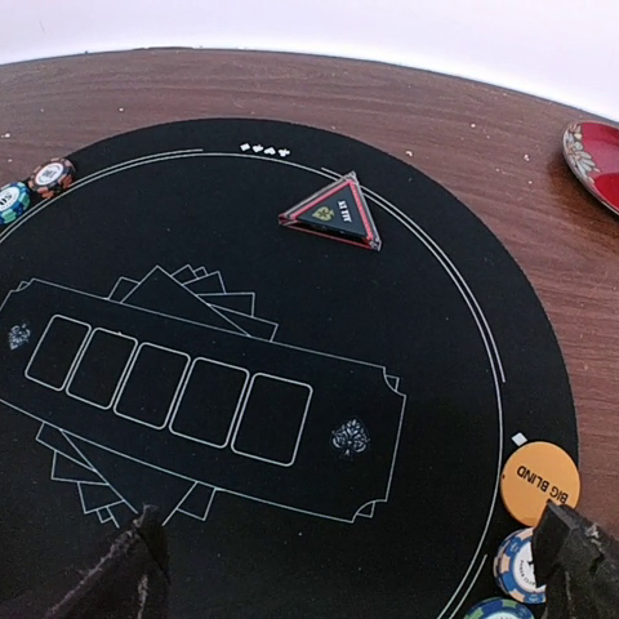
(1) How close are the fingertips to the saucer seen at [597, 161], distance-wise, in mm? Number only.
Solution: 416
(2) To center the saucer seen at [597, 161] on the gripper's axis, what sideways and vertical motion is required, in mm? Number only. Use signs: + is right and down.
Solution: (242, -70)
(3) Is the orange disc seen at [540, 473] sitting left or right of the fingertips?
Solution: right
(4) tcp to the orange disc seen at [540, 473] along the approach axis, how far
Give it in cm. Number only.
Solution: 9
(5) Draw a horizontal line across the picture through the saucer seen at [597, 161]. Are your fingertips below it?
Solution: yes
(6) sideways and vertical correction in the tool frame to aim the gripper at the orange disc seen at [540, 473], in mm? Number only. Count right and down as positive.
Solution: (102, 80)
